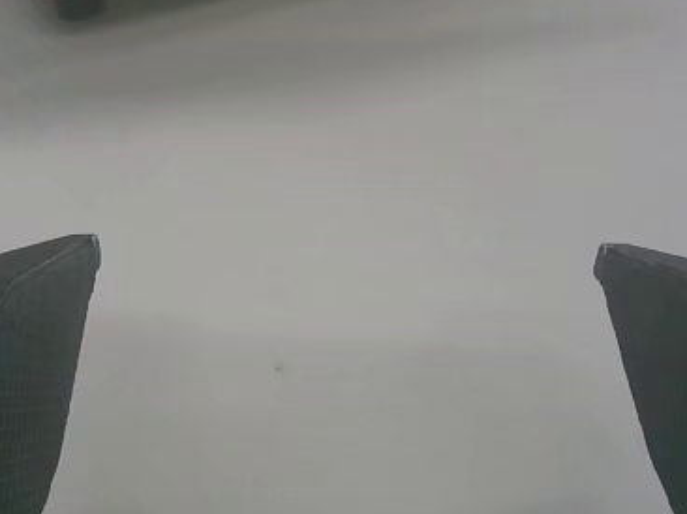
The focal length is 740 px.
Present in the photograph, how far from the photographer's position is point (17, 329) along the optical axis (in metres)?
0.07

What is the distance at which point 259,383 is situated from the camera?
13.2 cm

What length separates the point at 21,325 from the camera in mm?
74

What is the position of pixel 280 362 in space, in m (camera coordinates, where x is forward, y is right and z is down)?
(0.137, -0.012, 0.019)

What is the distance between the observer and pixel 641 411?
3.72 inches

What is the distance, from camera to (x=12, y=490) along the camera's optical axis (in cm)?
7.1

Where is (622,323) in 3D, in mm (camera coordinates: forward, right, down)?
(101, 37, 9)

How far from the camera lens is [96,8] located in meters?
0.25

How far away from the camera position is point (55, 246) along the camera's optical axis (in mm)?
91

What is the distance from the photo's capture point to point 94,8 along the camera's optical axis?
0.25m

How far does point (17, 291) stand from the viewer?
7.4cm
